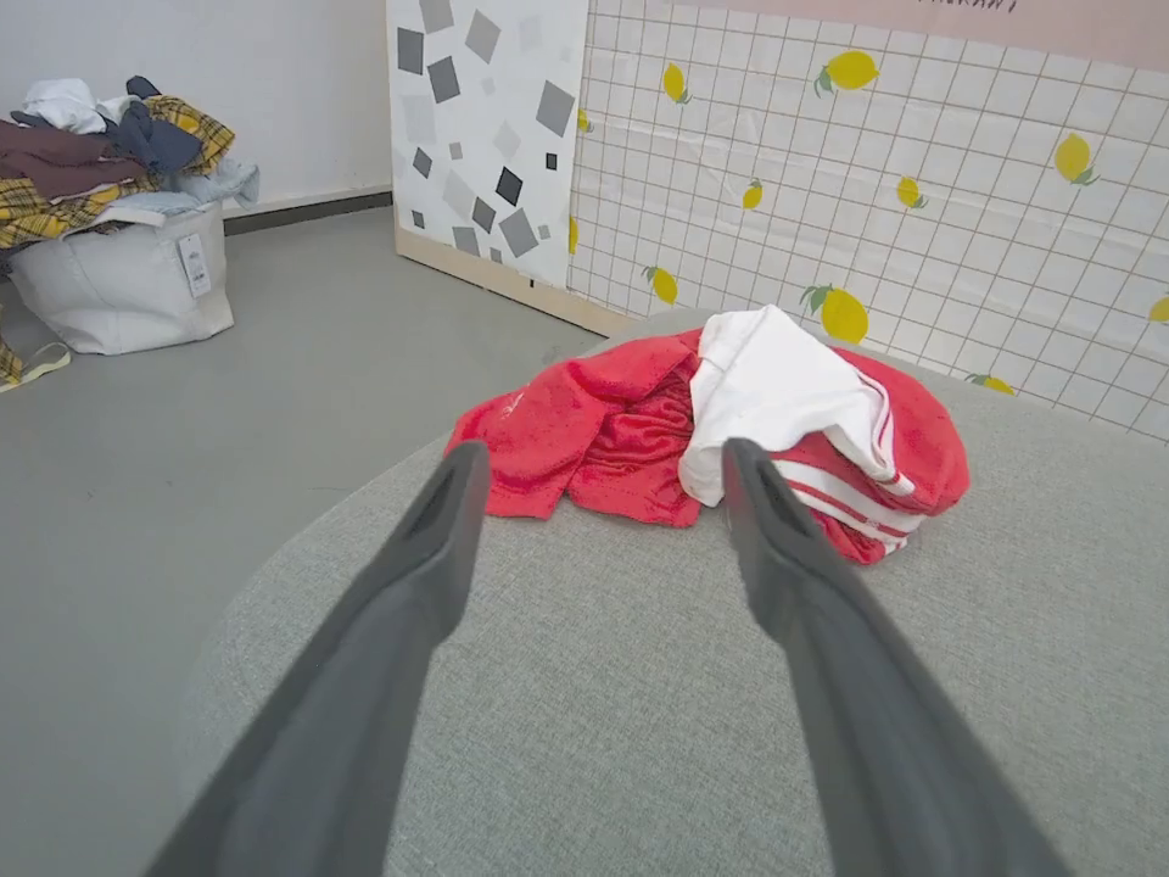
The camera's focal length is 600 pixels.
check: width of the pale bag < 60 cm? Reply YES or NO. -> YES
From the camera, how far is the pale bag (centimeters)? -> 101.4 cm
